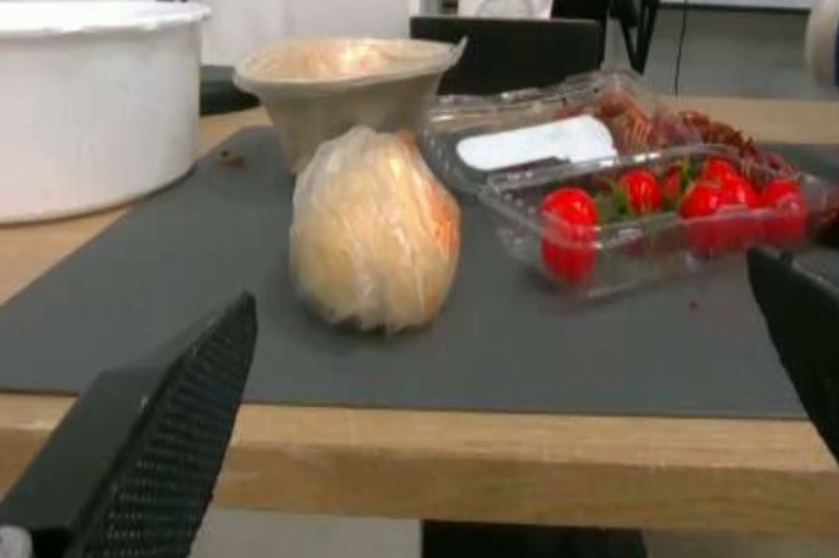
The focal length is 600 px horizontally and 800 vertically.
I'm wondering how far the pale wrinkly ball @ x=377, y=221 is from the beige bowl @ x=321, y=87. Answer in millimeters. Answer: 153mm
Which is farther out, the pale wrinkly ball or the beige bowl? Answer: The beige bowl
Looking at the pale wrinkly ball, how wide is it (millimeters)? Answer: 73mm
